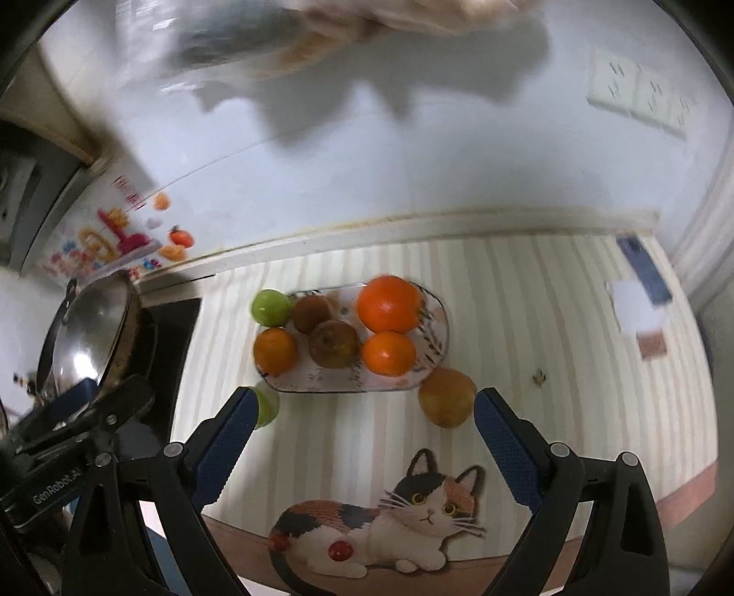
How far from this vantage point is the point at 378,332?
1.120 feet

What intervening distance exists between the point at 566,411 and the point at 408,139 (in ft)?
1.311

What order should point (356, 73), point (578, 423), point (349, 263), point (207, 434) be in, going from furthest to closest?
point (349, 263) > point (578, 423) > point (356, 73) > point (207, 434)

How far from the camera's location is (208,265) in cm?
52.0

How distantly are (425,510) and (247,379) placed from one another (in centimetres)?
31.4

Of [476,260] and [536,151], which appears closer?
[536,151]

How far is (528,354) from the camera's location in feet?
1.071

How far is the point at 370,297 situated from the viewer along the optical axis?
1.114 ft

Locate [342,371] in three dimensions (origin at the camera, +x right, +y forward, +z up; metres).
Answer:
(-0.031, 0.368, -0.078)

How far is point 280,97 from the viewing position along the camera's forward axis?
0.830 ft

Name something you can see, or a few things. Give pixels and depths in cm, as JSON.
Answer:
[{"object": "loose green apple", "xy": [267, 404], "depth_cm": 36.0}, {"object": "loose brownish-yellow fruit", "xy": [447, 397], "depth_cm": 27.4}, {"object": "oval patterned plate", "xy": [433, 317], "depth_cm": 36.4}]

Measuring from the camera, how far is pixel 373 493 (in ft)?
0.946

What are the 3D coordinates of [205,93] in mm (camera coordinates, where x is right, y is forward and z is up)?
(-198, 227, 268)

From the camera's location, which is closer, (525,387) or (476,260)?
(525,387)

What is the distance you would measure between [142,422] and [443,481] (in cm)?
54.7

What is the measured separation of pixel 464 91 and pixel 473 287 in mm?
271

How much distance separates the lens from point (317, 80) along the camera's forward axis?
0.774 ft

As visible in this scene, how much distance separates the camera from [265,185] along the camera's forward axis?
374 millimetres
